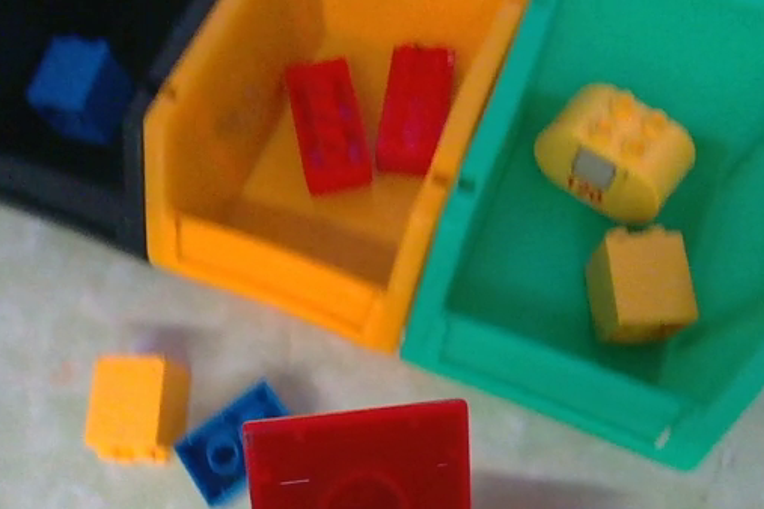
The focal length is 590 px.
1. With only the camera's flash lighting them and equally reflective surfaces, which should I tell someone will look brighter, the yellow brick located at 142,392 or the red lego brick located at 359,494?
the red lego brick
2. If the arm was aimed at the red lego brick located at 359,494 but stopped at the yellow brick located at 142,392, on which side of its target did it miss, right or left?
left
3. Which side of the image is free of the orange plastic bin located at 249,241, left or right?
right
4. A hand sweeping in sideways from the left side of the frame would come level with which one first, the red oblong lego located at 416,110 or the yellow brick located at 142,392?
the yellow brick
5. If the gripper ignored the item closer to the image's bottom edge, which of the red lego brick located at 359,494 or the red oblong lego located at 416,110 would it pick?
the red oblong lego
